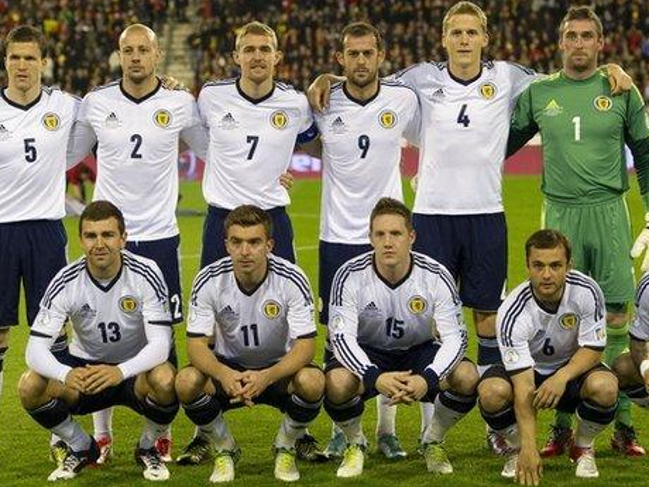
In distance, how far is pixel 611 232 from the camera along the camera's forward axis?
25.7 feet

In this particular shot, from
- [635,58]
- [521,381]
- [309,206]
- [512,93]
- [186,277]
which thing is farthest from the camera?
[635,58]

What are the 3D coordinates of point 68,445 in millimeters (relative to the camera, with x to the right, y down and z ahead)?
(-1276, 1006, 7367)

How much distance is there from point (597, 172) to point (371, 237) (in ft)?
4.68

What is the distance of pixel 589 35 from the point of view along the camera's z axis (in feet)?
25.5

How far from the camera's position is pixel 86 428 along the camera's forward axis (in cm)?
850

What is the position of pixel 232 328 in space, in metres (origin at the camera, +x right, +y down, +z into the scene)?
(-0.46, 0.42, 7.37)

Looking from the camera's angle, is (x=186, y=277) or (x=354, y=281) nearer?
(x=354, y=281)

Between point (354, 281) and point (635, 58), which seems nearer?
point (354, 281)

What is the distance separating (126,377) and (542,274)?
6.73ft

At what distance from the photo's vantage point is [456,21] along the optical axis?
7.97 meters

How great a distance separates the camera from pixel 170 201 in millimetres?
8031

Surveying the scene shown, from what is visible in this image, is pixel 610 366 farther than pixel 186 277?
No

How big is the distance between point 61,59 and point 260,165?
2660 centimetres

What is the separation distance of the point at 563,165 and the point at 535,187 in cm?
1785

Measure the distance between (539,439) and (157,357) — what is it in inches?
87.5

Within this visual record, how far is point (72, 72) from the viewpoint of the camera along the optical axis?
33524 mm

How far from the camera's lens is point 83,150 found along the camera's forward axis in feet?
26.7

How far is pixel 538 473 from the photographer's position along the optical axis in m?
6.84

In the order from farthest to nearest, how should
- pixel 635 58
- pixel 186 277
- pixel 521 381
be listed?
pixel 635 58 > pixel 186 277 > pixel 521 381

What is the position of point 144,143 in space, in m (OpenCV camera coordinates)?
(-0.97, -0.54, 7.94)

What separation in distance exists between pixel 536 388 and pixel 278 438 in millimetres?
1302

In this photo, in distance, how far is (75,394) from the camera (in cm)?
719
